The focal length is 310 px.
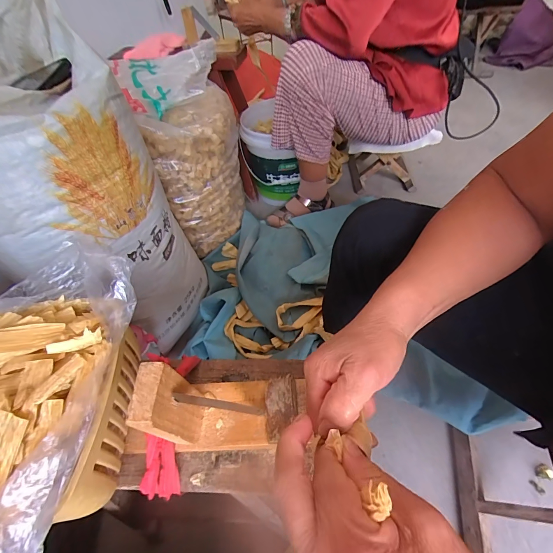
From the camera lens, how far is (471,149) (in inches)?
46.37

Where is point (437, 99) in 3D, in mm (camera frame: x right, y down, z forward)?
(405, -446, 774)

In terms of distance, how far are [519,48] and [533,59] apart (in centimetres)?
9.2

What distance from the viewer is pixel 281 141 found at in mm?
796

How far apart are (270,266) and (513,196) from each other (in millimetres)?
549

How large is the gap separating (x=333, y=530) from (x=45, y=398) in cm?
22.4

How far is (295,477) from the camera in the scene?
16.5 cm

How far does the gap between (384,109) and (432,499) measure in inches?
33.12

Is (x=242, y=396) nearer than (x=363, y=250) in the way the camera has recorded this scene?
Yes

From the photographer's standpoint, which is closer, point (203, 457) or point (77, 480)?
point (77, 480)

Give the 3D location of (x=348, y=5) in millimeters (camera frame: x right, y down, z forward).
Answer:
(144, -540, 613)

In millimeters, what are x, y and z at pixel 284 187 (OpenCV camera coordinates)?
(26, -292, 1013)

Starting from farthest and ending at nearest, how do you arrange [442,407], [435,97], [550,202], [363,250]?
[435,97], [442,407], [363,250], [550,202]

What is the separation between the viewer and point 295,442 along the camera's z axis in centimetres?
18.3

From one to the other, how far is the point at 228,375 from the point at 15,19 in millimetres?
589

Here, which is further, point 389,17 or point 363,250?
point 389,17

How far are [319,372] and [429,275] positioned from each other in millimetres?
129

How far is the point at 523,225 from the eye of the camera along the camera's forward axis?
10.89 inches

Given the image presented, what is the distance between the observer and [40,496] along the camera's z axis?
0.183 m

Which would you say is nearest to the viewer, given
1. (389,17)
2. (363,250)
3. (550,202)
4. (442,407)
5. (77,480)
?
(77,480)

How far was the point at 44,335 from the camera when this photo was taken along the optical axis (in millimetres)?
260

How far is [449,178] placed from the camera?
1.125 metres

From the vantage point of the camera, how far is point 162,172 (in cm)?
69.7
